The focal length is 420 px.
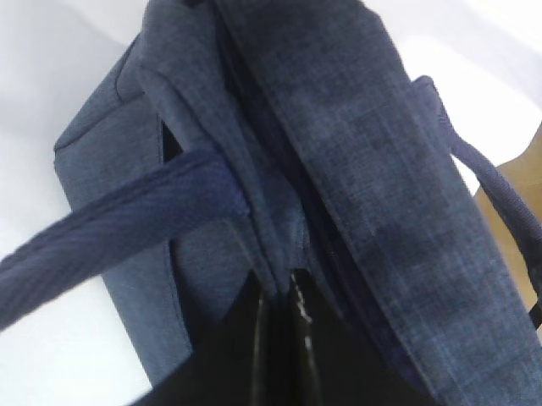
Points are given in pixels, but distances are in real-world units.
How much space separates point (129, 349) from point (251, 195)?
222 mm

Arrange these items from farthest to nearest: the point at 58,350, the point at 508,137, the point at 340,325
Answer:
the point at 508,137 > the point at 58,350 > the point at 340,325

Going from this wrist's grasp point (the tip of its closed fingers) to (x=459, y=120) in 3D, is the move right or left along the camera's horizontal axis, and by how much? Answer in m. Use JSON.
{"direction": "right", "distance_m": 0.167}

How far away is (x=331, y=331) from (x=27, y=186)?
24.3cm

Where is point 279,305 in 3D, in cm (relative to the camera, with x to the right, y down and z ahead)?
(0.2, 2.8, 9.9)

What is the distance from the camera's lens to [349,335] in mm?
82

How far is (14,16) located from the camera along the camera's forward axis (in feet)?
0.871

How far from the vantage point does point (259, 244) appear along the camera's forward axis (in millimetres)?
102

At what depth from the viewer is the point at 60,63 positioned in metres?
0.272

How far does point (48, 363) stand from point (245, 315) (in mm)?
230

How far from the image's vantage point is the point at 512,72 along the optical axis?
1.325 feet

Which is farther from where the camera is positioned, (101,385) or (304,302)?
(101,385)

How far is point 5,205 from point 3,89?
0.072m

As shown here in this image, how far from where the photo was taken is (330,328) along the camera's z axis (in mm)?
85

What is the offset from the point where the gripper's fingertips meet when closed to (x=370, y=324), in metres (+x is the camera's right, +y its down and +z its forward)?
(0.026, 0.004, 0.002)

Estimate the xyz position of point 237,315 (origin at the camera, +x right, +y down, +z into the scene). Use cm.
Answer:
(-0.7, 2.7, 8.9)

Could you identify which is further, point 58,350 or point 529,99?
point 529,99

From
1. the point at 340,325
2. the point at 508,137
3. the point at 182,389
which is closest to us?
the point at 182,389

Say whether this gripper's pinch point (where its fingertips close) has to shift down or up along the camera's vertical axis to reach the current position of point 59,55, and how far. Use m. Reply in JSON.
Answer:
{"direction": "up", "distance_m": 0.122}

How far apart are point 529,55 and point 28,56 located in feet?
1.426

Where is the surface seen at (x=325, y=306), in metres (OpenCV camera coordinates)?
(0.012, 0.026, 0.094)

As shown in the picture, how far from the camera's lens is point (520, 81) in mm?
406

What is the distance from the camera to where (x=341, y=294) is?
119 millimetres

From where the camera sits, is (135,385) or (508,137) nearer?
(135,385)

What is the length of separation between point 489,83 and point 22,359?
433 millimetres

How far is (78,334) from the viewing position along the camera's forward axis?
266mm

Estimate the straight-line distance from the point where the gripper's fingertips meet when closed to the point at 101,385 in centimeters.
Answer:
20.7
